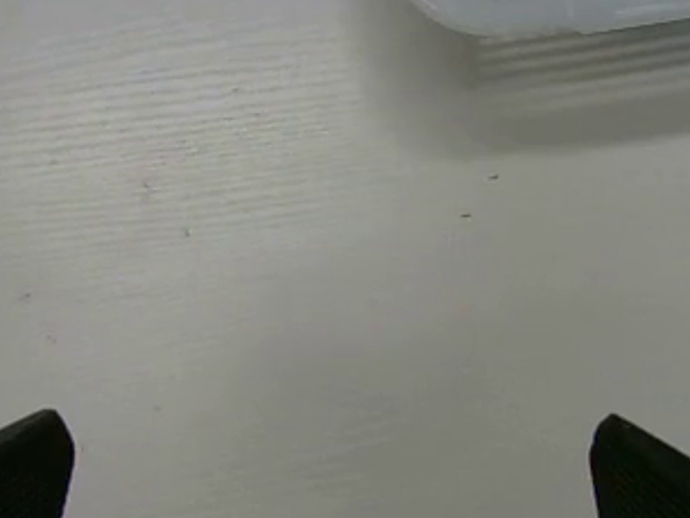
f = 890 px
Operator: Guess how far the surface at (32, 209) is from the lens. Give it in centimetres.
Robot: 40.5 centimetres
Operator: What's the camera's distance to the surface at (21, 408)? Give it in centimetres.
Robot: 39.8 centimetres
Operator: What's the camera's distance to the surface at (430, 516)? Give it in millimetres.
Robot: 401 millimetres
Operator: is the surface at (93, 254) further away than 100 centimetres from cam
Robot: no
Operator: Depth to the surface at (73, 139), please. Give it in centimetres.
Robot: 40.8 centimetres
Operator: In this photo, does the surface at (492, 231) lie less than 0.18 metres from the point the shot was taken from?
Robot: no
